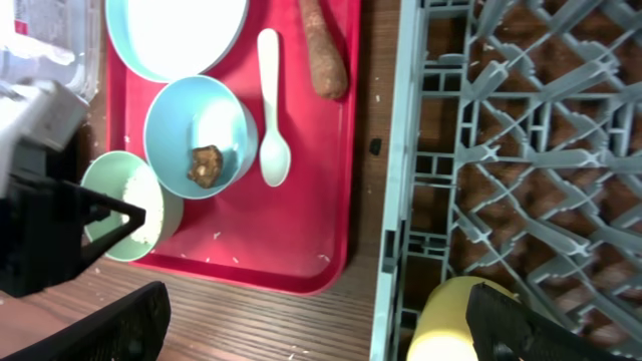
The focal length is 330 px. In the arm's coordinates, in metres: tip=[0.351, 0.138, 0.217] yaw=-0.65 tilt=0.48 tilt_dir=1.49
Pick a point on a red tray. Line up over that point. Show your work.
Red tray: at (259, 239)
Spot straight below the gripper: (382, 210)
Error right in the picture ≈ -0.129 m
Error up in the picture ≈ -0.037 m
Picture right, in the arm's axes = (cos(yaw), sin(yaw)) = (cos(-0.65), sin(-0.65)) = (0.796, -0.605)
Picture up, in the arm's axes = (-sin(yaw), cos(yaw)) = (0.605, 0.796)
Move = error right · picture right + error up · picture up = -0.129 · (0.796, -0.605) + (-0.037) · (0.605, 0.796) = (-0.125, 0.049) m
Goal = tip + move = (0.351, 0.138) + (-0.125, 0.049) = (0.226, 0.187) m
Distance to move = √((-0.125)² + 0.049²) = 0.134 m
Lined up to begin with (within 0.02 m)? 0.134 ≥ 0.02, so no
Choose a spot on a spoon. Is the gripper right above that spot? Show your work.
Spoon: at (275, 155)
Spot straight below the gripper: (382, 210)
Error right in the picture ≈ -0.107 m
Error up in the picture ≈ 0.052 m
Picture right, in the arm's axes = (cos(yaw), sin(yaw)) = (cos(-0.65), sin(-0.65)) = (0.796, -0.605)
Picture up, in the arm's axes = (-sin(yaw), cos(yaw)) = (0.605, 0.796)
Move = error right · picture right + error up · picture up = -0.107 · (0.796, -0.605) + 0.052 · (0.605, 0.796) = (-0.054, 0.106) m
Goal = tip + move = (0.351, 0.138) + (-0.054, 0.106) = (0.297, 0.244) m
Distance to move = √((-0.054)² + 0.106²) = 0.119 m
Lined up (within 0.02 m)? 0.119 ≥ 0.02, so no
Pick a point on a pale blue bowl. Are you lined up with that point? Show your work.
Pale blue bowl: at (199, 116)
Spot straight below the gripper: (382, 210)
Error right in the picture ≈ -0.195 m
Error up in the picture ≈ 0.096 m
Picture right, in the arm's axes = (cos(yaw), sin(yaw)) = (cos(-0.65), sin(-0.65)) = (0.796, -0.605)
Picture up, in the arm's axes = (-sin(yaw), cos(yaw)) = (0.605, 0.796)
Move = error right · picture right + error up · picture up = -0.195 · (0.796, -0.605) + 0.096 · (0.605, 0.796) = (-0.097, 0.194) m
Goal = tip + move = (0.351, 0.138) + (-0.097, 0.194) = (0.254, 0.332) m
Distance to move = √((-0.097)² + 0.194²) = 0.217 m
Lined up (within 0.02 m)? 0.217 ≥ 0.02, so no
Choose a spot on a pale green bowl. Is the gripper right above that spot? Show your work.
Pale green bowl: at (116, 164)
Spot straight below the gripper: (382, 210)
Error right in the picture ≈ -0.290 m
Error up in the picture ≈ 0.043 m
Picture right, in the arm's axes = (cos(yaw), sin(yaw)) = (cos(-0.65), sin(-0.65)) = (0.796, -0.605)
Picture up, in the arm's axes = (-sin(yaw), cos(yaw)) = (0.605, 0.796)
Move = error right · picture right + error up · picture up = -0.290 · (0.796, -0.605) + 0.043 · (0.605, 0.796) = (-0.205, 0.210) m
Goal = tip + move = (0.351, 0.138) + (-0.205, 0.210) = (0.146, 0.348) m
Distance to move = √((-0.205)² + 0.210²) = 0.293 m
Lined up (within 0.02 m)? 0.293 ≥ 0.02, so no
